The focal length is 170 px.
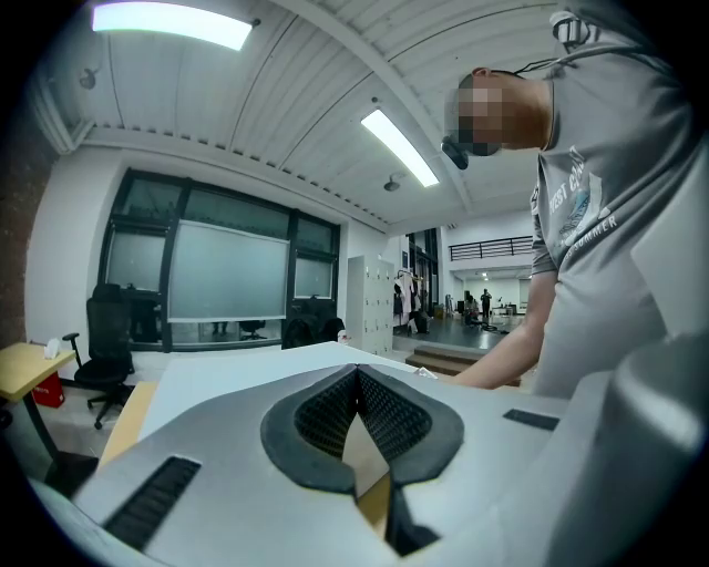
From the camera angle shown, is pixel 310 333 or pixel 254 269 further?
pixel 254 269

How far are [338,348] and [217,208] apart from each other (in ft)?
9.19

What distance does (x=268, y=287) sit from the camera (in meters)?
2.47

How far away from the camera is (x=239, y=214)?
218.3 cm

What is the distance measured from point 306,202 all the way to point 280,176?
0.58 m

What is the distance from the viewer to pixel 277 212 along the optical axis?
8.627ft

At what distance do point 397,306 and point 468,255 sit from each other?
4.24 meters

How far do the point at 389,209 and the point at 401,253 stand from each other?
1.57 meters

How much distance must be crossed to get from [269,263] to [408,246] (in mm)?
3928

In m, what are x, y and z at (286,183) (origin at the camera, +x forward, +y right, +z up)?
(2.195, -1.071, 1.514)

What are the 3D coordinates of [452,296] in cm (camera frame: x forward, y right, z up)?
(587.5, 362.8, -49.5)

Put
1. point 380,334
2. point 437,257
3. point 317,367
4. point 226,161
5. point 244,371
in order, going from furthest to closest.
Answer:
1. point 437,257
2. point 380,334
3. point 226,161
4. point 317,367
5. point 244,371

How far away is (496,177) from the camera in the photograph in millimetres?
1861

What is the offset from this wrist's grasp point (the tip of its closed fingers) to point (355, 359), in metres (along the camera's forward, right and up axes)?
(0.290, -0.014, -0.139)

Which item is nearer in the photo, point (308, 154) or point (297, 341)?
point (297, 341)

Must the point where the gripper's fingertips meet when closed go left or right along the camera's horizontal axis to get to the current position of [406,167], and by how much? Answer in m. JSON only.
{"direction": "right", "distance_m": 0.681}

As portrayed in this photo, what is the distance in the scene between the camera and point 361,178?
7.773ft

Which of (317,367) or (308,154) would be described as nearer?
(317,367)

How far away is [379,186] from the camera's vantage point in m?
2.56

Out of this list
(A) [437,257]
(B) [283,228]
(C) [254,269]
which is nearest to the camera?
(C) [254,269]

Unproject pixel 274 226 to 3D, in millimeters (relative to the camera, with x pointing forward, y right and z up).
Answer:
(2600, -1417, 971)

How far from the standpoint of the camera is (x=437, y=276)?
5.79m

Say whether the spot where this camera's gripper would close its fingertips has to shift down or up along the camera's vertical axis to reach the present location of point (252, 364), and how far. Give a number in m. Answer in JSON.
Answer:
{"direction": "down", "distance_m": 0.125}

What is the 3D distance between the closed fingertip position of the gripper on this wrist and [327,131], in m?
2.27

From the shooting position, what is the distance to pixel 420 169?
1.61 meters

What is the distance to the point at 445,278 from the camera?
5714 millimetres

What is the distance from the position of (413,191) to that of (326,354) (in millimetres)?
3007
